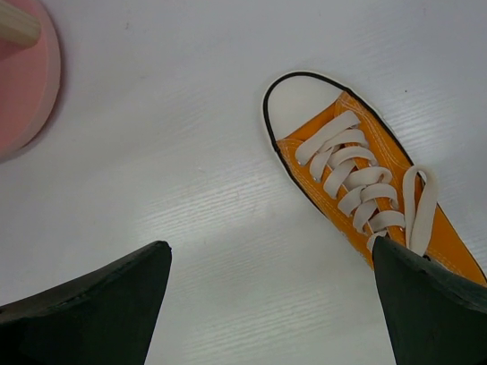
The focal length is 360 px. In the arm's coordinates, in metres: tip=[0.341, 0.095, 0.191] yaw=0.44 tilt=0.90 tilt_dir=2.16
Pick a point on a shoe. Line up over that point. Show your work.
Shoe: at (371, 199)
Going straight down, the gripper lands at: (313, 225)
Gap right in the picture ≈ 0.046 m
Gap up in the picture ≈ 0.021 m
Picture right, in the arm's axes = (cos(yaw), sin(yaw)) = (cos(0.44), sin(0.44)) = (0.905, 0.426)
Picture up, in the arm's axes = (-sin(yaw), cos(yaw)) = (-0.426, 0.905)
Move = gap right × picture right + gap up × picture up = 0.046 × (0.905, 0.426) + 0.021 × (-0.426, 0.905) = (0.033, 0.039) m
Target = tip + move = (0.341, 0.095) + (0.033, 0.039) = (0.374, 0.134) m
Length of the move = √(0.033² + 0.039²) = 0.051 m
Lined up to begin with (within 0.02 m)? 0.051 ≥ 0.02, so no
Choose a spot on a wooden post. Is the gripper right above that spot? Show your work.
Wooden post: at (12, 21)
Going straight down, the gripper lands at: (313, 225)
Gap right in the picture ≈ -0.243 m
Gap up in the picture ≈ 0.175 m
Picture right, in the arm's axes = (cos(yaw), sin(yaw)) = (cos(0.44), sin(0.44)) = (0.905, 0.426)
Picture up, in the arm's axes = (-sin(yaw), cos(yaw)) = (-0.426, 0.905)
Move = gap right × picture right + gap up × picture up = -0.243 × (0.905, 0.426) + 0.175 × (-0.426, 0.905) = (-0.294, 0.055) m
Target = tip + move = (0.341, 0.095) + (-0.294, 0.055) = (0.047, 0.150) m
Length of the move = √((-0.294)² + 0.055²) = 0.299 m
Lined up (within 0.02 m)? 0.299 ≥ 0.02, so no
